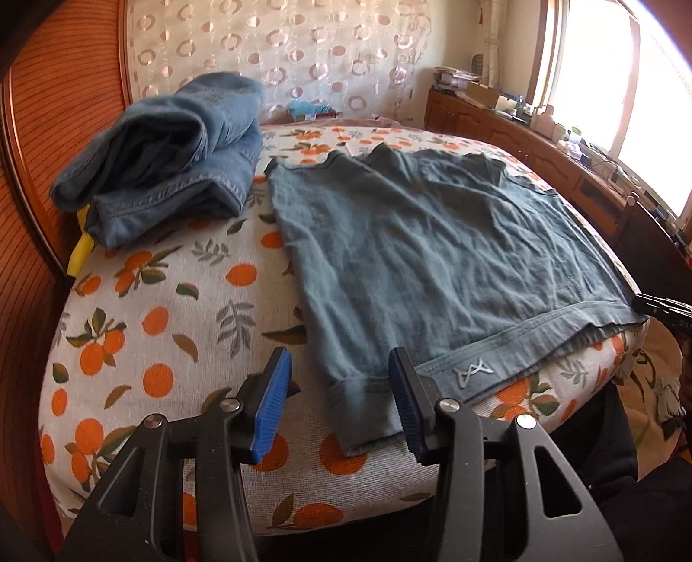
Query: How far is it from the bed at 173,329 over to the pants at 433,242? Use cm. Format: JSON
Result: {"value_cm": 18.4}
Query: How far is it from the spot at 436,102 over to the spot at 321,345? Use cm. Format: JSON
Result: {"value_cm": 234.9}
Query: How far is it from the spot at 132,287 over to the spot at 321,305? Use cm. Format: JSON
Result: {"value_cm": 13.9}
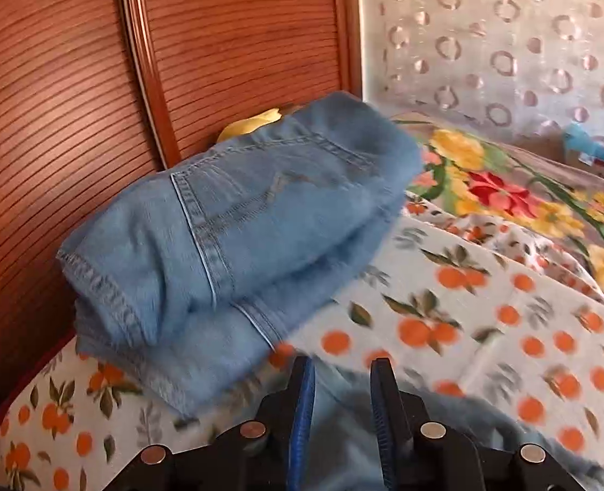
Query: How far is it from the floral blanket at 558,208 over to the spot at 218,470? Use cm. Format: JSON
Result: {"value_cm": 98.7}
Query: How far is it from the spot at 233,462 over to the spot at 400,23? Use cm. Format: JSON
Result: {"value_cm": 209.9}
Query: How far is it from the spot at 231,38 over to the spot at 188,471? Use cm. Format: JSON
Result: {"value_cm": 85.5}
